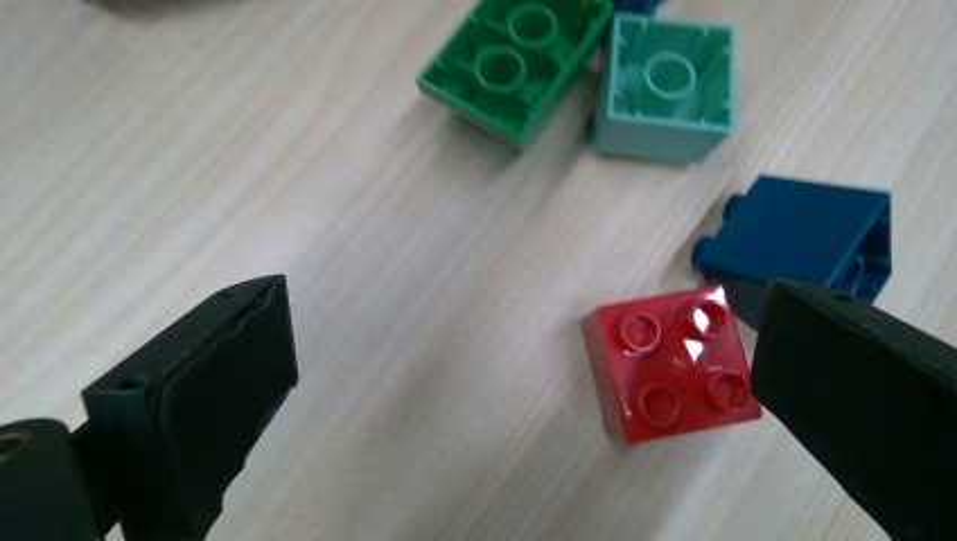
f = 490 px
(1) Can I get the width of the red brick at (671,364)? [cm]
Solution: 3.5cm
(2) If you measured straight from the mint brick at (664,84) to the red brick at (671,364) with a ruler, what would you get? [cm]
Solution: 7.6cm
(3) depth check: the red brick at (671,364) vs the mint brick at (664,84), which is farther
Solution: The mint brick
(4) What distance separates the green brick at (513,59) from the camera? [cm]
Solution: 12.9cm
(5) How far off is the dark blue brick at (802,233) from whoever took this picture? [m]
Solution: 0.113m
